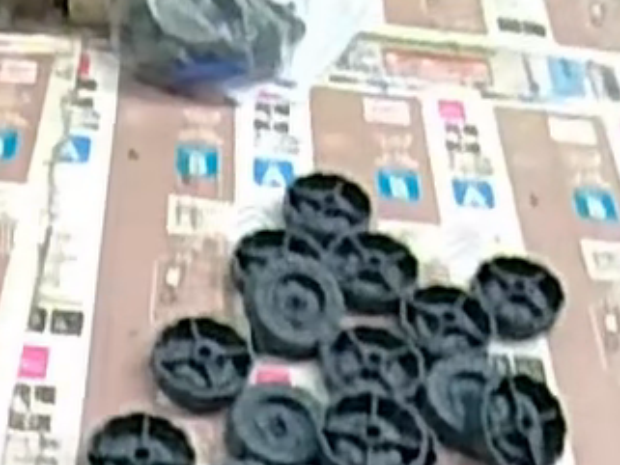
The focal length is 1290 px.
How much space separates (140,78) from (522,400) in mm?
253

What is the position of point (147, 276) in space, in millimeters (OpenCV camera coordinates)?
(-68, 19, 541)

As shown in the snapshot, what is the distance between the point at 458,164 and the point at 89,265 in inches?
7.66

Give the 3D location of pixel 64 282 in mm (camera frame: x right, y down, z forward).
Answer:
(-101, 21, 530)

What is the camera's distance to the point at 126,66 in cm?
63.2

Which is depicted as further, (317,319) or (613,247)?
(613,247)

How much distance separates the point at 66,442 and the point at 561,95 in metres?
0.338

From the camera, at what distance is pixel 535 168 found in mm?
638

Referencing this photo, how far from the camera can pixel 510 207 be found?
615 mm

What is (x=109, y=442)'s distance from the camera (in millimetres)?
465

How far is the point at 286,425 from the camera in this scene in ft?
1.593

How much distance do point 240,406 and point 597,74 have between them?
1.043 feet

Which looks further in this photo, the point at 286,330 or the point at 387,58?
the point at 387,58

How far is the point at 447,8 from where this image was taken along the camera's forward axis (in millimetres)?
729

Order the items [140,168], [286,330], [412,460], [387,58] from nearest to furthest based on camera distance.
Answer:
[412,460] < [286,330] < [140,168] < [387,58]

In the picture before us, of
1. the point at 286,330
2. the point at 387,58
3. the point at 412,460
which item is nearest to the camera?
the point at 412,460

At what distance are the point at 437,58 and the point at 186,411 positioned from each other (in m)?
0.279

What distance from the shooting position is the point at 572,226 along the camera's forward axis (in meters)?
0.611

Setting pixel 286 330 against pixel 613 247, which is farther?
pixel 613 247

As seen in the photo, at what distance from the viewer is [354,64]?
671 mm

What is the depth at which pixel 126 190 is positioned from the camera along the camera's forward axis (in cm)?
57.6

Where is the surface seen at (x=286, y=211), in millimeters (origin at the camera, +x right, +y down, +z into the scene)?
(-10, -9, 576)

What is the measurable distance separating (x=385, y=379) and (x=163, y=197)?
0.450 feet
